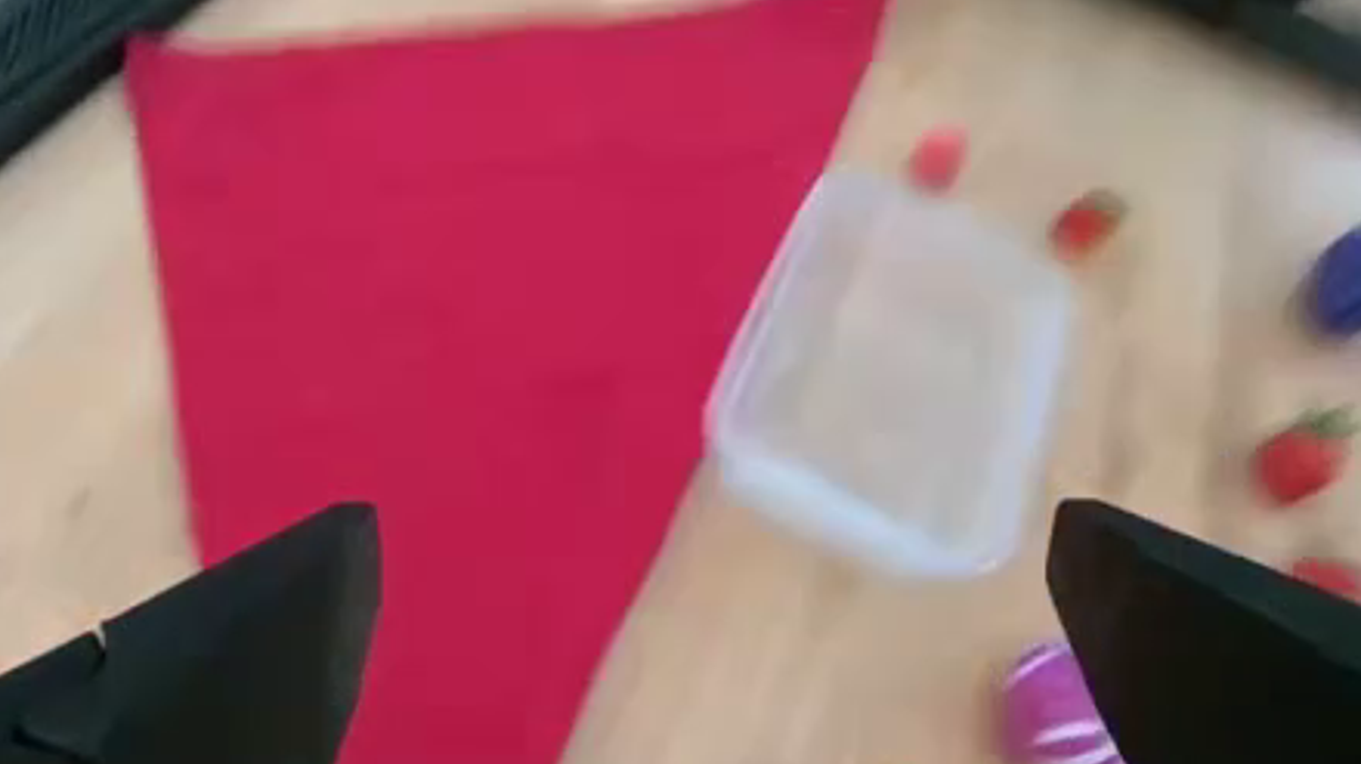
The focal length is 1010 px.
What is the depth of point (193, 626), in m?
0.075
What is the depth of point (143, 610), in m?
0.078
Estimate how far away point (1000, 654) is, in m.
0.391
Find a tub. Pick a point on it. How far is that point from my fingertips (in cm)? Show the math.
Where the fingertips would meet: pixel (725, 555), depth ~ 11.0 cm
Tub: pixel (901, 372), depth ~ 45.8 cm
Ahead = object depth - fingertip depth = 45.8 - 11.0 = 34.8 cm
Right of the fingertips ~ 11.3 cm
Down from the fingertips ~ -2.3 cm
Straight-line distance = sqrt(ahead**2 + right**2 + down**2) = sqrt(34.8**2 + 11.3**2 + (-2.3)**2) = 36.7 cm
